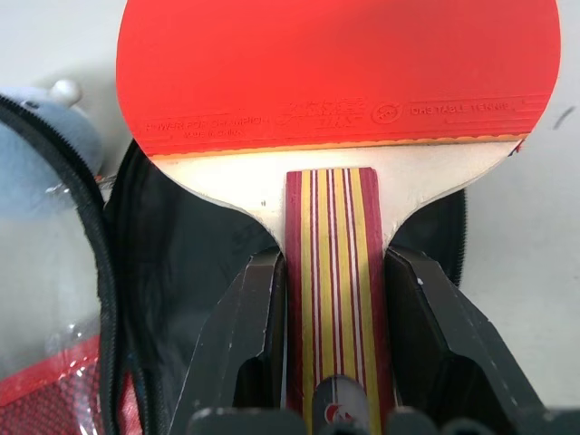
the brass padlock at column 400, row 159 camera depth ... Not found
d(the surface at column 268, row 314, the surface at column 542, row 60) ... 10 centimetres
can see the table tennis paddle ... Yes
